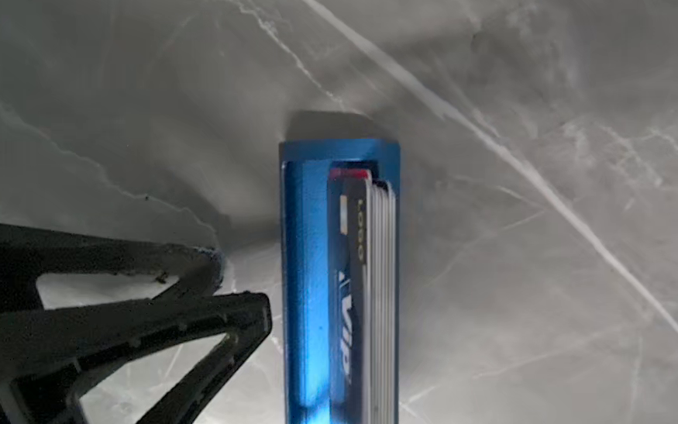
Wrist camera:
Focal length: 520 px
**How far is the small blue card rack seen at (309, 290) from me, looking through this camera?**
0.191 meters

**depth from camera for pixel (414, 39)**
0.193 meters

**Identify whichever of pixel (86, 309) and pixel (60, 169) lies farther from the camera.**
Pixel (60, 169)

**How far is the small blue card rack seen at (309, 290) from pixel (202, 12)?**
0.107 meters

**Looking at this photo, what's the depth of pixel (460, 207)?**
0.195 meters

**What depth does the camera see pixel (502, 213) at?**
0.193 meters

